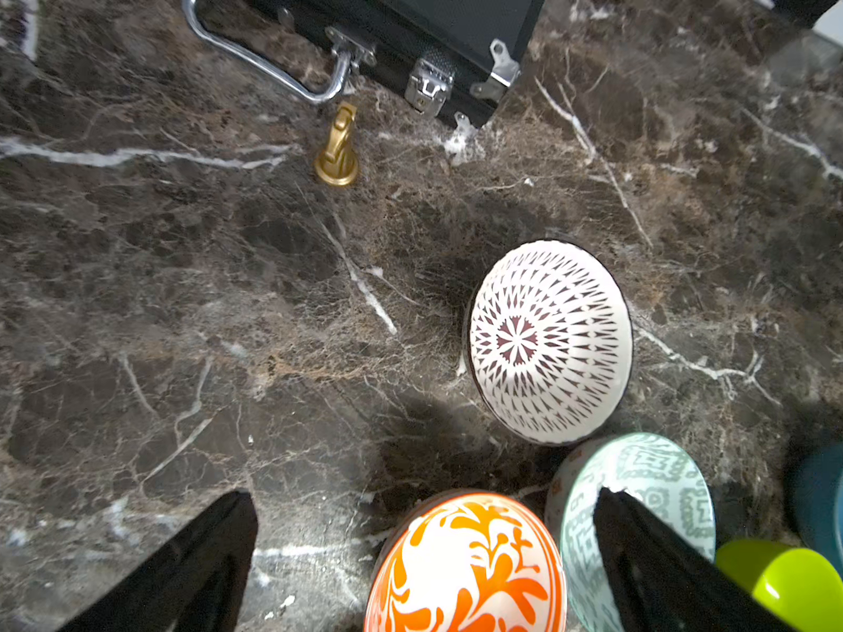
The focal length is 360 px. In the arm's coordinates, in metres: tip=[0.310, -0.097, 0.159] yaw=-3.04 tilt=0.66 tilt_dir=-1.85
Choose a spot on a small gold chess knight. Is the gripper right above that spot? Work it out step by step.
Small gold chess knight: at (336, 167)
Spot straight below the gripper: (362, 418)
Gap right in the picture ≈ -0.022 m
Gap up in the picture ≈ 0.146 m
Picture right, in the arm's axes = (cos(yaw), sin(yaw)) = (cos(-3.04), sin(-3.04)) = (-0.995, -0.101)
Picture up, in the arm's axes = (-sin(yaw), cos(yaw)) = (0.101, -0.995)
Move = gap right * picture right + gap up * picture up = -0.022 * (-0.995, -0.101) + 0.146 * (0.101, -0.995) = (0.037, -0.143) m
Goal = tip + move = (0.310, -0.097) + (0.037, -0.143) = (0.347, -0.240) m
Distance to move = sqrt(0.037^2 + (-0.143)^2) = 0.148 m
Lined up (within 0.02 m)? 0.148 >= 0.02, so no
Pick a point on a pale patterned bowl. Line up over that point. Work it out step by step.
Pale patterned bowl: at (551, 343)
Spot straight below the gripper: (362, 418)
Gap right in the picture ≈ 0.120 m
Gap up in the picture ≈ 0.046 m
Picture right, in the arm's axes = (cos(yaw), sin(yaw)) = (cos(-3.04), sin(-3.04)) = (-0.995, -0.101)
Picture up, in the arm's axes = (-sin(yaw), cos(yaw)) = (0.101, -0.995)
Move = gap right * picture right + gap up * picture up = 0.120 * (-0.995, -0.101) + 0.046 * (0.101, -0.995) = (-0.115, -0.058) m
Goal = tip + move = (0.310, -0.097) + (-0.115, -0.058) = (0.195, -0.155) m
Distance to move = sqrt((-0.115)^2 + (-0.058)^2) = 0.129 m
Lined up to begin with (within 0.02 m)? 0.129 >= 0.02, so no
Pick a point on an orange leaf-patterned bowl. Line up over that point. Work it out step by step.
Orange leaf-patterned bowl: at (470, 573)
Spot straight below the gripper: (362, 418)
Gap right in the picture ≈ 0.059 m
Gap up in the picture ≈ -0.079 m
Picture right, in the arm's axes = (cos(yaw), sin(yaw)) = (cos(-3.04), sin(-3.04)) = (-0.995, -0.101)
Picture up, in the arm's axes = (-sin(yaw), cos(yaw)) = (0.101, -0.995)
Move = gap right * picture right + gap up * picture up = 0.059 * (-0.995, -0.101) + (-0.079) * (0.101, -0.995) = (-0.067, 0.073) m
Goal = tip + move = (0.310, -0.097) + (-0.067, 0.073) = (0.243, -0.024) m
Distance to move = sqrt((-0.067)^2 + 0.073^2) = 0.099 m
Lined up to begin with (within 0.02 m)? 0.099 >= 0.02, so no
